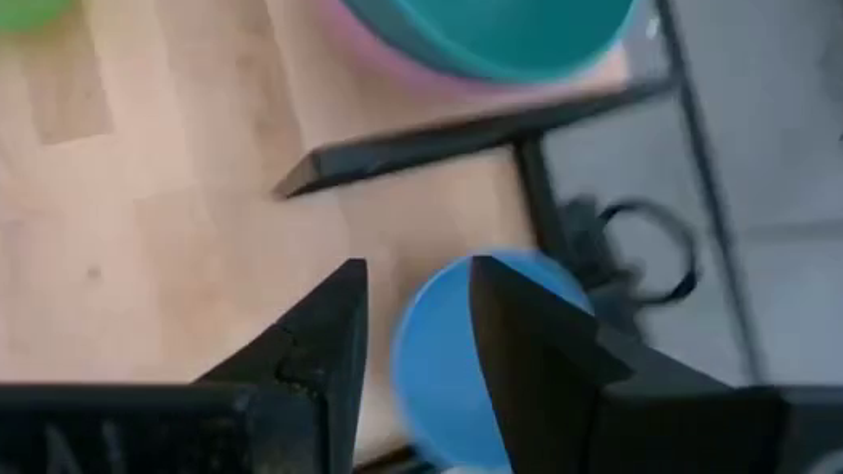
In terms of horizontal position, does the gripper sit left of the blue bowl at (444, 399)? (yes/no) yes
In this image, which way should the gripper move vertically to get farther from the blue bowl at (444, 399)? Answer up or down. up
